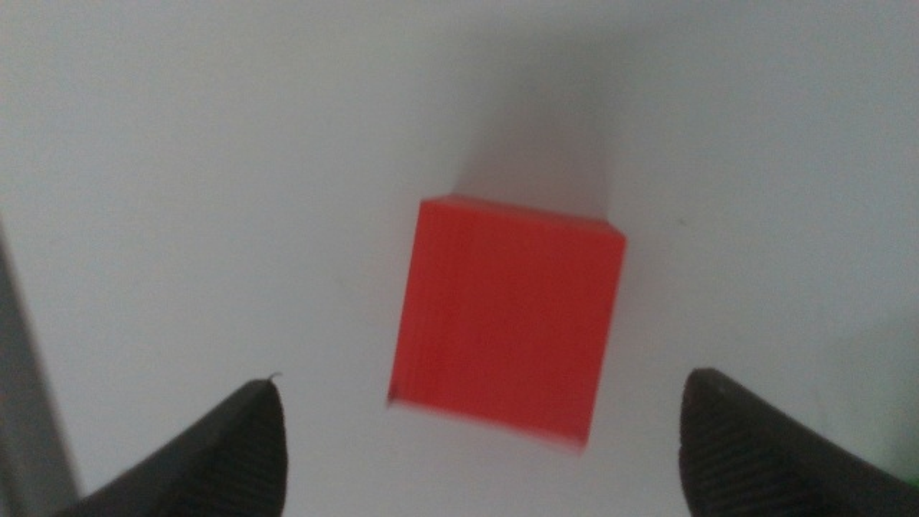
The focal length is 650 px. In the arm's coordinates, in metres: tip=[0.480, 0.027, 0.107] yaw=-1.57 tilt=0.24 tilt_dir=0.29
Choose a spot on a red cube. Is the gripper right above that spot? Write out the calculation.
Red cube: pixel (514, 266)
Spot straight below the gripper: (487, 365)
Offset right in the picture ≈ 0.007 m
Offset up in the picture ≈ 0.024 m
Picture right, in the arm's axes = (cos(yaw), sin(yaw)) = (cos(-1.57), sin(-1.57)) = (0.001, -1.000)
Picture up, in the arm's axes = (-sin(yaw), cos(yaw)) = (1.000, 0.001)
Move = offset right × picture right + offset up × picture up = 0.007 × (0.001, -1.000) + 0.024 × (1.000, 0.001) = (0.024, -0.007) m
New position = tip + move = (0.480, 0.027) + (0.024, -0.007) = (0.504, 0.020) m
Length of the move = √(0.024² + (-0.007)²) = 0.025 m
Lined up (within 0.02 m)? 0.025 ≥ 0.02, so no
